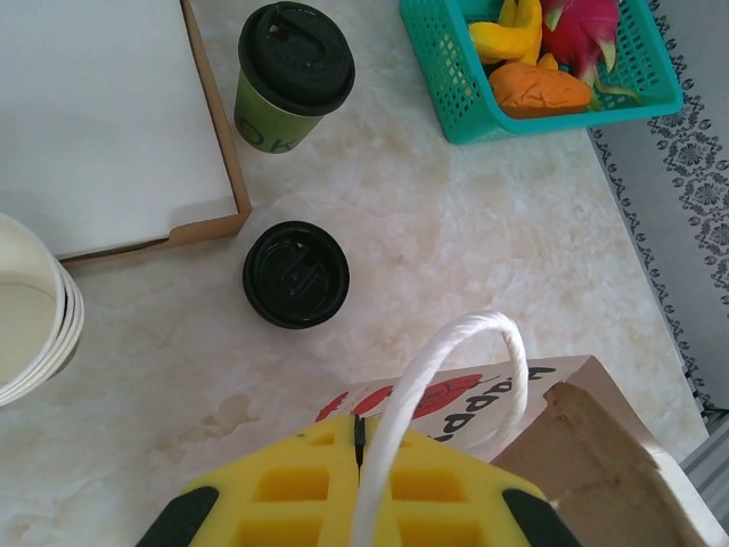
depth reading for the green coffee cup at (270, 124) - 358 millimetres
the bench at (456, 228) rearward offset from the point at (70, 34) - 162 millimetres
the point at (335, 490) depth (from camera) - 64 millimetres
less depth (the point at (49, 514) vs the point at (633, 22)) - the point at (49, 514)
